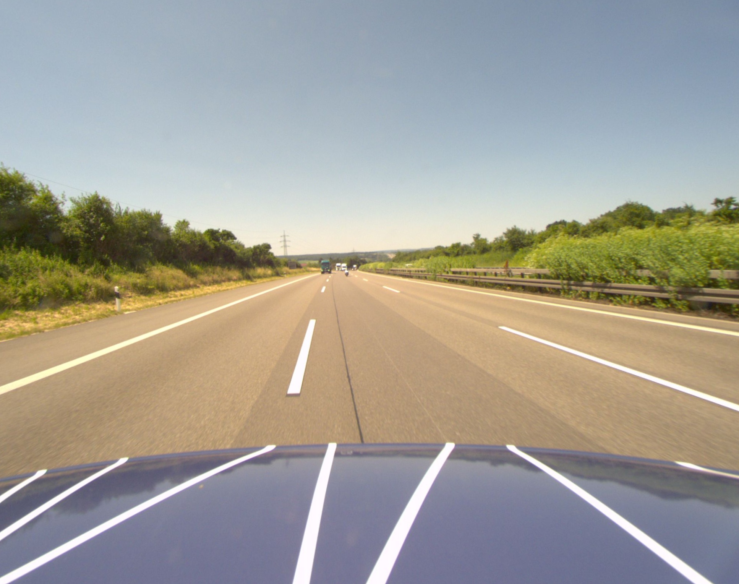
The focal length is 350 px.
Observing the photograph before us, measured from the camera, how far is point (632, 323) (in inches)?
375

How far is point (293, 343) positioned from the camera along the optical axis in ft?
25.0

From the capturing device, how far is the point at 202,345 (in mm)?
7541

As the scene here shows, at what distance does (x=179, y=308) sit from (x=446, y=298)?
40.2 ft

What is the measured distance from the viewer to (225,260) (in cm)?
4728

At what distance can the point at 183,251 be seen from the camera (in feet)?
110

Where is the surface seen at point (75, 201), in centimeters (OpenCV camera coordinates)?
(-1863, -563, 1969)

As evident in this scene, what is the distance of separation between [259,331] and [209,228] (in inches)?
1489

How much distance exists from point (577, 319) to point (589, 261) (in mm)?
3445

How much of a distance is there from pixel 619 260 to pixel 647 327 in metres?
3.11

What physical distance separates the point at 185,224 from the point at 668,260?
36.4 metres

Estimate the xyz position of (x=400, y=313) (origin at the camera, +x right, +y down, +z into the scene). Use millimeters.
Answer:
(941, 690, 11897)

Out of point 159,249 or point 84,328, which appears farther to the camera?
point 159,249

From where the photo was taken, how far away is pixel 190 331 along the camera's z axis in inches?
367

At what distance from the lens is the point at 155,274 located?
76.1ft

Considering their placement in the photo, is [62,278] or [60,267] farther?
[60,267]

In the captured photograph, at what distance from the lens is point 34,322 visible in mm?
11190

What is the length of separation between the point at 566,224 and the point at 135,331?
5848 centimetres

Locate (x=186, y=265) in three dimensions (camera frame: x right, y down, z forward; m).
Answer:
(-18.92, -2.73, 33.71)

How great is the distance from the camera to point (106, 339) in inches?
325

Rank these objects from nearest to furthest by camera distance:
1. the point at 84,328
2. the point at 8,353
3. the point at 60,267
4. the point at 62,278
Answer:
the point at 8,353, the point at 84,328, the point at 62,278, the point at 60,267

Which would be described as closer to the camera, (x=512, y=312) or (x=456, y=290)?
(x=512, y=312)

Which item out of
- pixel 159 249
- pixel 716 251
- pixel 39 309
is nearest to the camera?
pixel 716 251
